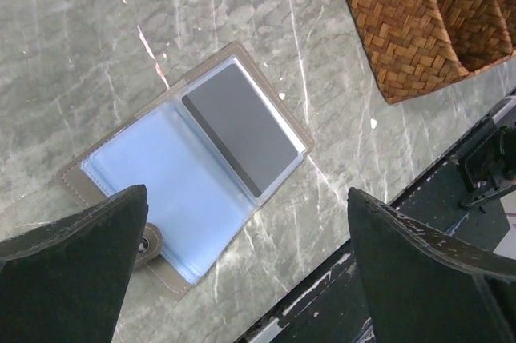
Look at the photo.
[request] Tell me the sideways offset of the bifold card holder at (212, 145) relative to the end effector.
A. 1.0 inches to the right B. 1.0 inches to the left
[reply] B. 1.0 inches to the left
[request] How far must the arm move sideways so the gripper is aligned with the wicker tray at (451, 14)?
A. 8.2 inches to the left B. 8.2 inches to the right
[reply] B. 8.2 inches to the right
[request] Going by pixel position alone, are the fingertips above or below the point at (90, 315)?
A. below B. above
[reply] B. above
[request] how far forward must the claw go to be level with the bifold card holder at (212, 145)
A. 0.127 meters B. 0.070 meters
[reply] B. 0.070 meters
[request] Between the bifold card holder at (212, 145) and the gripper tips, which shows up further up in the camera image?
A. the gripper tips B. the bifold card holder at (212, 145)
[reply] B. the bifold card holder at (212, 145)
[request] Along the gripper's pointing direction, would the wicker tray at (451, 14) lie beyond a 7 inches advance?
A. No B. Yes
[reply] B. Yes
